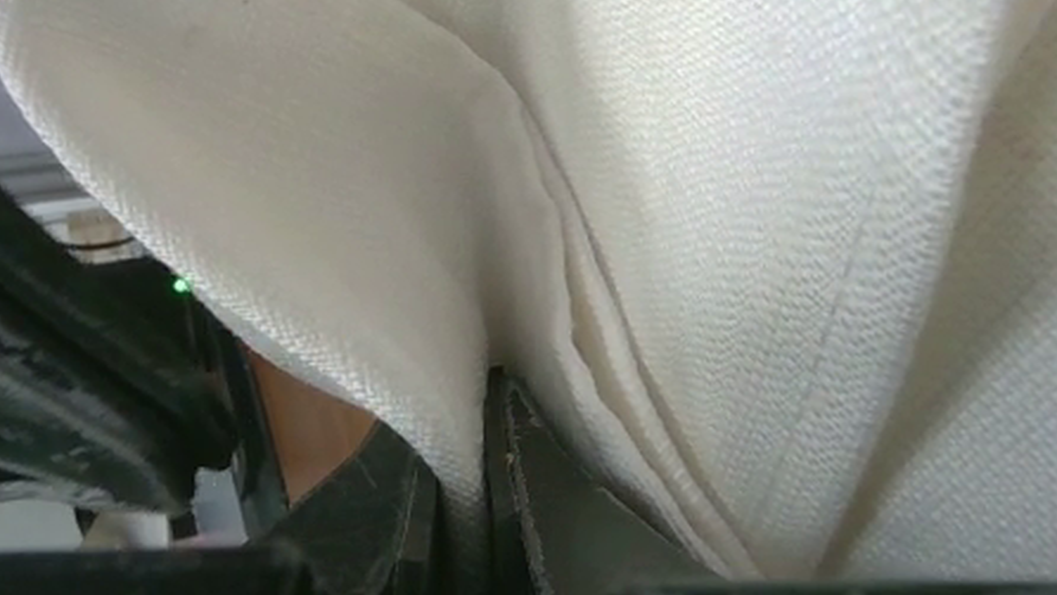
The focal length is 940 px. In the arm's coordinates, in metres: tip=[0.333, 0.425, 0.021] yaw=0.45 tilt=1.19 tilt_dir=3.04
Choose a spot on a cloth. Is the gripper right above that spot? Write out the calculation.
Cloth: at (645, 50)
Going straight down, the gripper lands at: (470, 385)
Offset right in the image ≈ 0.034 m
Offset up in the image ≈ 0.056 m
Image right, in the arm's axes = (cos(yaw), sin(yaw)) = (cos(0.45), sin(0.45)) = (0.900, 0.435)
Image up, in the arm's axes = (-sin(yaw), cos(yaw)) = (-0.435, 0.900)
Move = offset right × image right + offset up × image up = 0.034 × (0.900, 0.435) + 0.056 × (-0.435, 0.900) = (0.006, 0.065) m
New position = tip + move = (0.333, 0.425) + (0.006, 0.065) = (0.339, 0.490) m
Length of the move = √(0.006² + 0.065²) = 0.065 m
Lined up (within 0.02 m)? 0.065 ≥ 0.02, so no
